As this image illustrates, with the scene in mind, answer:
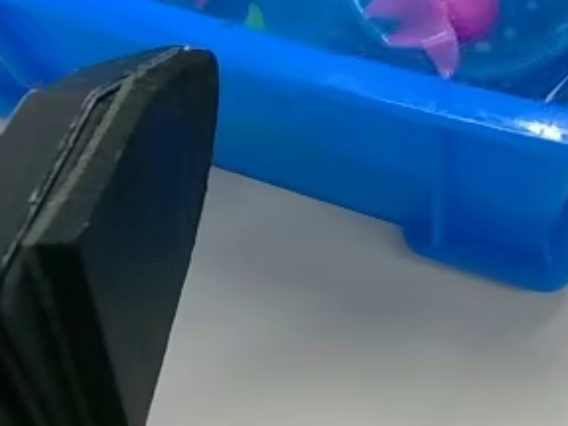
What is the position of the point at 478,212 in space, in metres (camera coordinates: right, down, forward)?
(0.047, 0.000, 0.183)

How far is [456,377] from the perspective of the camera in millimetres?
196

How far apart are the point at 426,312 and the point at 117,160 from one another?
0.485ft

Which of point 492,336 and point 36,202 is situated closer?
point 36,202

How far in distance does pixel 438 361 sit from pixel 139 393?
135 millimetres

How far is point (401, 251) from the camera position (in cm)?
20.9

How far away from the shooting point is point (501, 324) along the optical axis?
0.199m

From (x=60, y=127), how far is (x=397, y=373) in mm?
144

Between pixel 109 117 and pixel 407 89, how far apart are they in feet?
0.288

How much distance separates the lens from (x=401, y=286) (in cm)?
20.6

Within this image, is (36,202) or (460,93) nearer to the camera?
(36,202)

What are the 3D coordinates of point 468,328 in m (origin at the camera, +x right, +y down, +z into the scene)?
(0.047, 0.030, 0.200)

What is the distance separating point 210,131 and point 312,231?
0.118 meters

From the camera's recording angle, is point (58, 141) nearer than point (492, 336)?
Yes

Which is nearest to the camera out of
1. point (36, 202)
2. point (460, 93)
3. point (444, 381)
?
point (36, 202)

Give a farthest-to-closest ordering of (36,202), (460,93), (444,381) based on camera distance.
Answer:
(444,381) > (460,93) > (36,202)

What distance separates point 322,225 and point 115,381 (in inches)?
5.78

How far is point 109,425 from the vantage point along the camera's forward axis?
0.238 ft

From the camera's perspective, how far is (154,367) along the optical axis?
7.9 centimetres

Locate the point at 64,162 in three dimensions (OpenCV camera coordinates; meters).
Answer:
(-0.018, -0.004, 0.067)

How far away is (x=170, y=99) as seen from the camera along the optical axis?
80 millimetres

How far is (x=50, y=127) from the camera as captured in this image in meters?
0.071

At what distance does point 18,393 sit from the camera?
64mm
